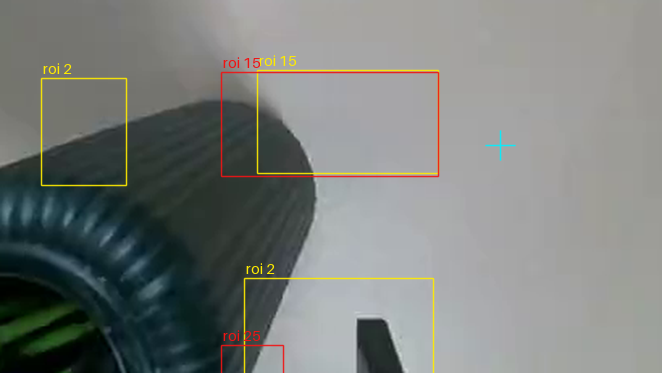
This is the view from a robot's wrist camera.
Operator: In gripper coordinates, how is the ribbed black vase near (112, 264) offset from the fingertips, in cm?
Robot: left: 2.7cm, up: 2.8cm, back: 2.2cm
